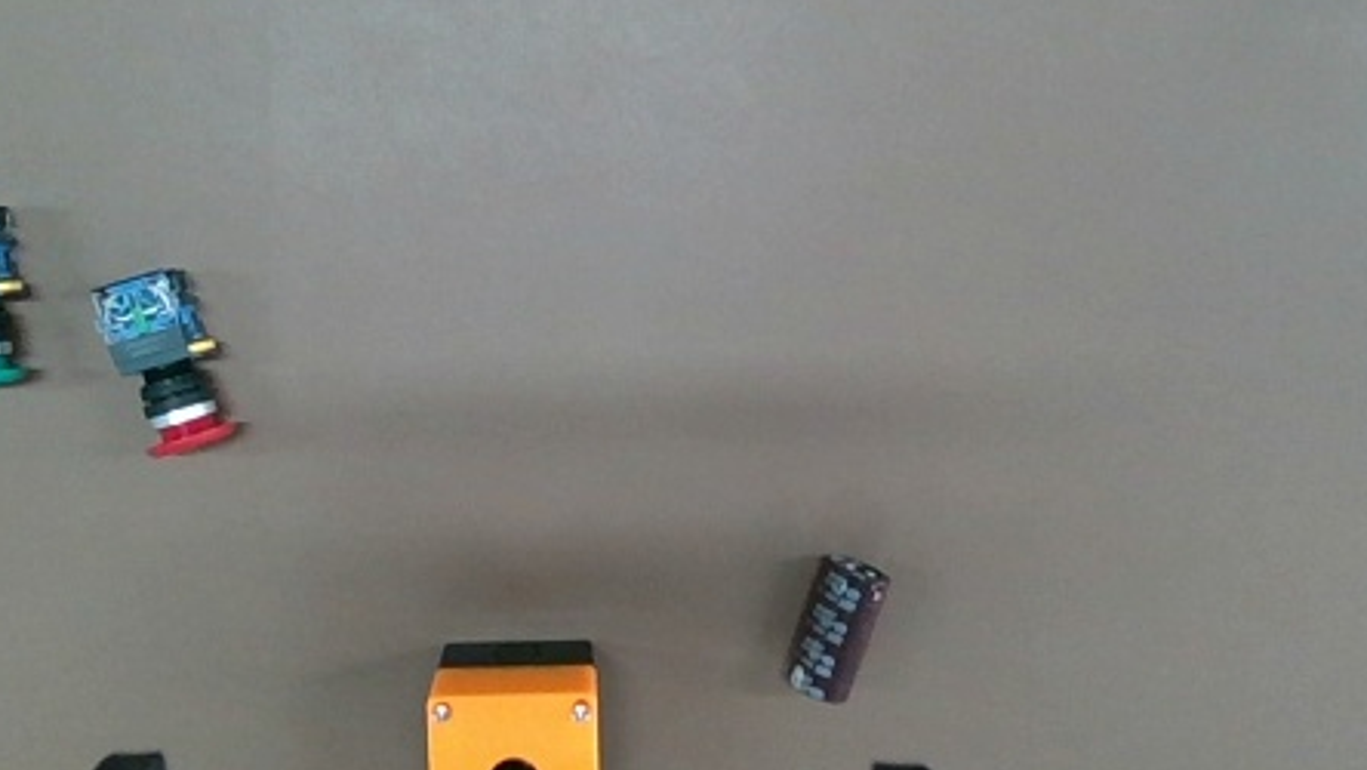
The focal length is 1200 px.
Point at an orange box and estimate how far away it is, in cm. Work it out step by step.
Pixel: (515, 706)
Endpoints: (430, 757), (599, 753)
Size in the image = sqrt((599 - 430)^2 + (757 - 753)^2) = 169 px
Actual size ≈ 7.2 cm
Depth = focal length * actual size / size in the image = 1200 * 7.2 / 169 = 51.1 cm
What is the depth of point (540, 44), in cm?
52.2
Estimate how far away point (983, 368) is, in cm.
55.0
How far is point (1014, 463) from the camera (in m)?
0.557
